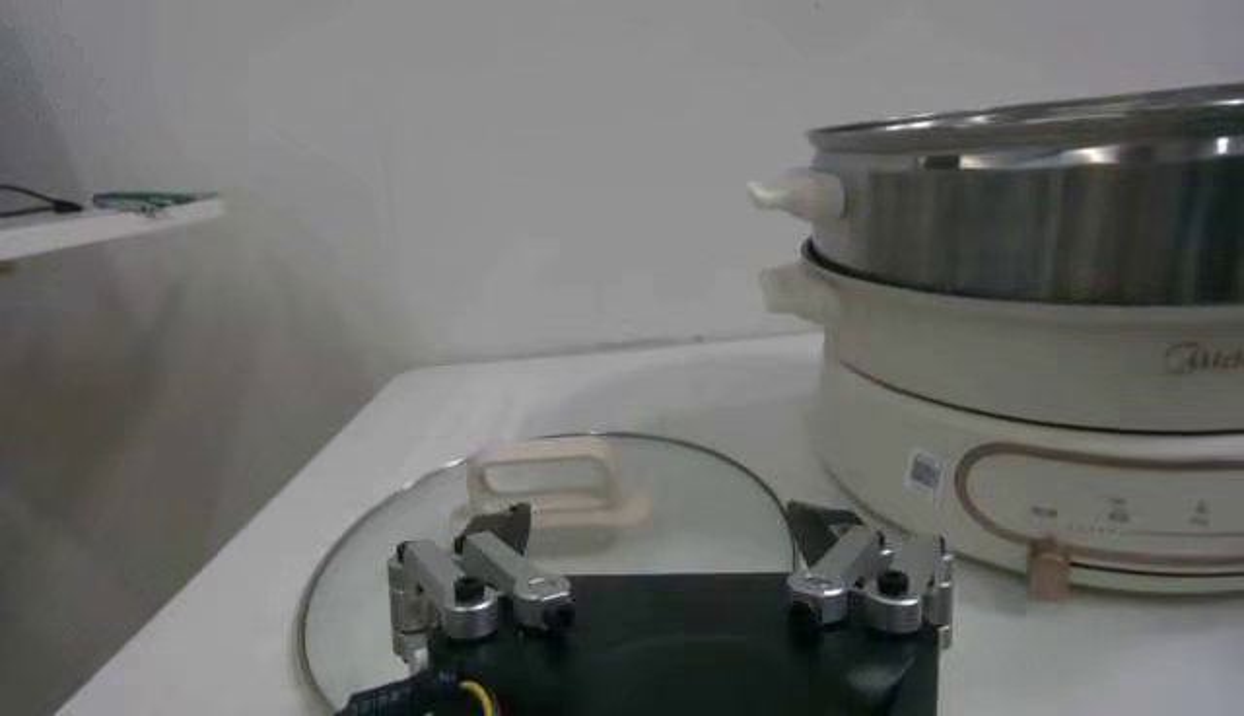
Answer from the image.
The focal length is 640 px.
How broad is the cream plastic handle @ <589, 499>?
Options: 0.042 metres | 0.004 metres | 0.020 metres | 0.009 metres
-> 0.042 metres
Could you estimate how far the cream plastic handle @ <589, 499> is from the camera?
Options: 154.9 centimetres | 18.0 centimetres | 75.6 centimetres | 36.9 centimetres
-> 36.9 centimetres
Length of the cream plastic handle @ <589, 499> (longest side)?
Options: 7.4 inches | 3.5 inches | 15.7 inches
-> 3.5 inches
